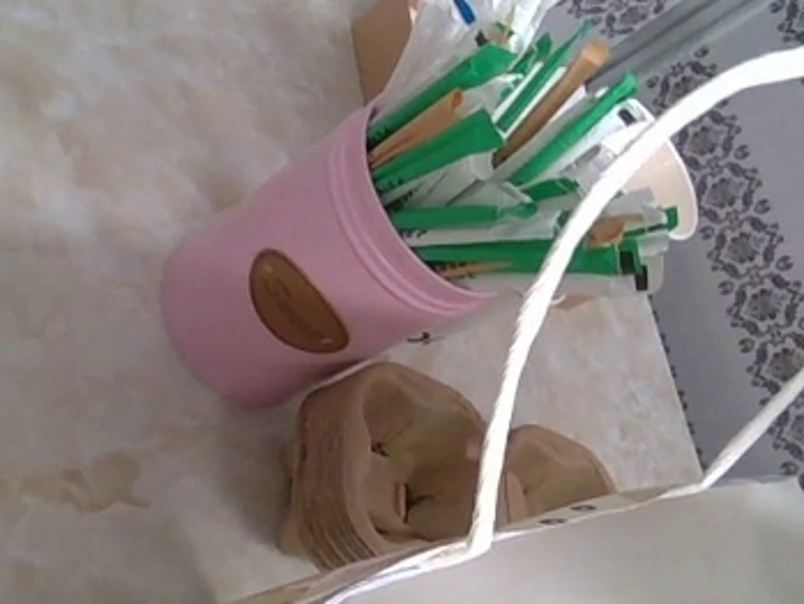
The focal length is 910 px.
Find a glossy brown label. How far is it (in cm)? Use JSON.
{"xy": [289, 303], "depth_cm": 41.4}
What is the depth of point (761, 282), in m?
0.841
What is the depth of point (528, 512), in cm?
53.2
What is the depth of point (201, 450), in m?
0.460
